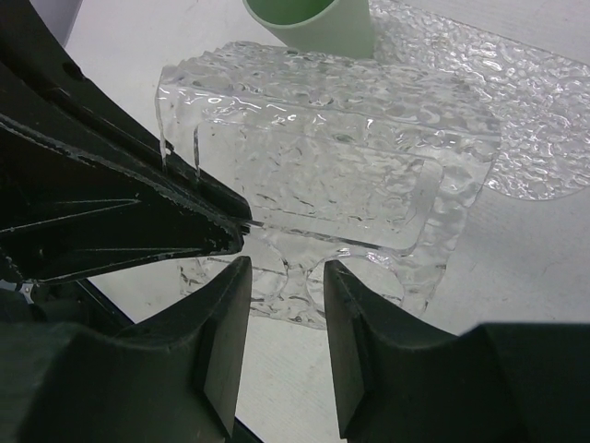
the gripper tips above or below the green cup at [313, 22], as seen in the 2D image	below
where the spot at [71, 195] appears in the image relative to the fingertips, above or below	above
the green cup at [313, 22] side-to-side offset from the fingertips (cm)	right by 1.7
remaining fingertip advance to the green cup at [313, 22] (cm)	17.2
